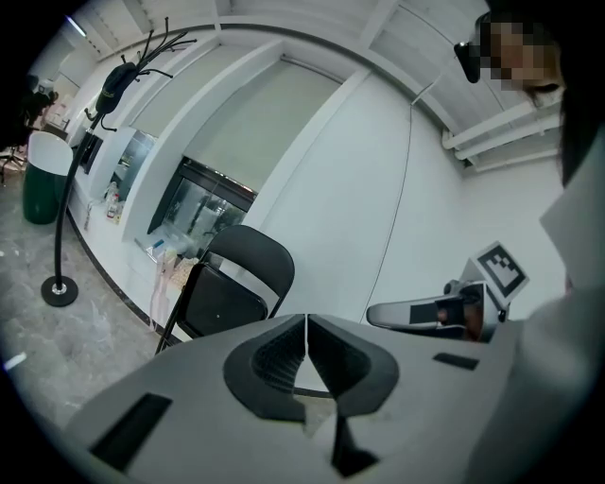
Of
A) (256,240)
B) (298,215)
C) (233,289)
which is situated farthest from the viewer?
(298,215)

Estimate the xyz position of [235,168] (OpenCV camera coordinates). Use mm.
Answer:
(-461, -503, 841)

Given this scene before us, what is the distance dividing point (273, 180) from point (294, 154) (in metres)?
0.19

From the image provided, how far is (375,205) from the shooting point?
80.0 centimetres

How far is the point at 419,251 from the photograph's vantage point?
863mm

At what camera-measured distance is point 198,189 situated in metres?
0.96

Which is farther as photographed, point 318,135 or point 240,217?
point 240,217

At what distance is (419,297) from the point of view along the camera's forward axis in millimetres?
887

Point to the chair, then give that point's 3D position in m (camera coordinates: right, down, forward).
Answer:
(230, 292), at (-0.330, 0.218, 0.574)

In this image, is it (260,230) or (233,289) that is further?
(260,230)

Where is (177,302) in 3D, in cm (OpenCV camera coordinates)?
(-64.1, 29.5, 54.7)

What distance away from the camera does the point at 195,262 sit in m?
0.82

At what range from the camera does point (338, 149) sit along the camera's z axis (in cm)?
75.5

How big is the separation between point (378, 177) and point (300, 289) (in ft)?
2.74

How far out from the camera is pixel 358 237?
31.22 inches

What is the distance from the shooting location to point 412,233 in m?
0.85

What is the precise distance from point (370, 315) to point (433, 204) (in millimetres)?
1249

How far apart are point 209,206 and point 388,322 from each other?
49.19 inches
